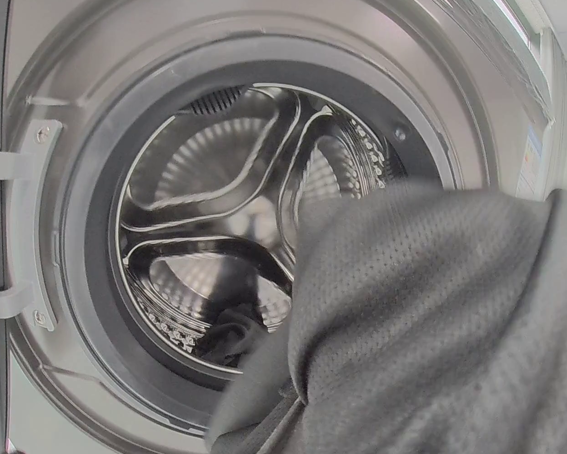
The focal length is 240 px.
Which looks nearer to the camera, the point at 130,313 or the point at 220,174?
the point at 130,313

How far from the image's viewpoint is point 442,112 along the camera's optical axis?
0.546 feet

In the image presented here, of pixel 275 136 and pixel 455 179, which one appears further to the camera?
pixel 275 136

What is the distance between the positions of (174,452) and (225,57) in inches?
12.18

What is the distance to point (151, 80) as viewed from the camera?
4.58 inches

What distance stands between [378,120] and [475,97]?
0.104 m

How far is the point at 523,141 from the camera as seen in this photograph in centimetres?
18.7

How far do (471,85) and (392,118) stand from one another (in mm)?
96

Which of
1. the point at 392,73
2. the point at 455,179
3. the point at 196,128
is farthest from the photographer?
the point at 196,128

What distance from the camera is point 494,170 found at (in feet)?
0.605

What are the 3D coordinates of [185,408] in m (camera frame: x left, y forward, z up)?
(0.090, 0.160, -0.145)

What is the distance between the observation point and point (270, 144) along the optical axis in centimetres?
42.2

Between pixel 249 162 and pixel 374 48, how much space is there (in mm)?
295

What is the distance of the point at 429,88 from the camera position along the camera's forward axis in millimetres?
160

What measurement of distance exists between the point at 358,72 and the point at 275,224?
32.1 cm

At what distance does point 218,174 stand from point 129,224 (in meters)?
0.181

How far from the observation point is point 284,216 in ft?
1.441

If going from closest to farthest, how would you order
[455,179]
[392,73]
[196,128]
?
[392,73]
[455,179]
[196,128]

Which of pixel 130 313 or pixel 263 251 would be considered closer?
pixel 130 313

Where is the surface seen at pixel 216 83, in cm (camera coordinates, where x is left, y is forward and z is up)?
(4.7, 14.7, 9.5)

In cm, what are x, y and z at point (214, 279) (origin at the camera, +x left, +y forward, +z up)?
(13.3, 44.6, -9.8)

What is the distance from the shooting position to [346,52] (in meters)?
0.136

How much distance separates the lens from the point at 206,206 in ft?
1.343
